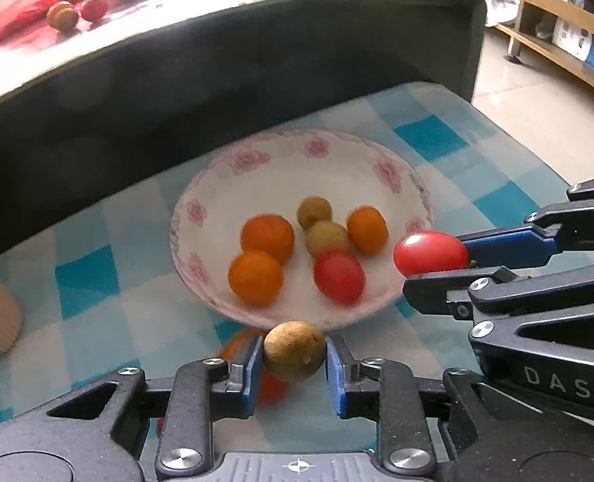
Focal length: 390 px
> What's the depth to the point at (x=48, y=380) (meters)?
Around 0.221 m.
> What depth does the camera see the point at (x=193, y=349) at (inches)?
It's about 9.3 in away.
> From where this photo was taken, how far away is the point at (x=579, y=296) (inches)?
About 3.3 in.
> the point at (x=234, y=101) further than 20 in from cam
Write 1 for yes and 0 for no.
0
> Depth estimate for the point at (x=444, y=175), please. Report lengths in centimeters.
Roughly 32.0 cm from the viewpoint.
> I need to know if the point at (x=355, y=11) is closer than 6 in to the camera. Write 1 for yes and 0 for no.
0
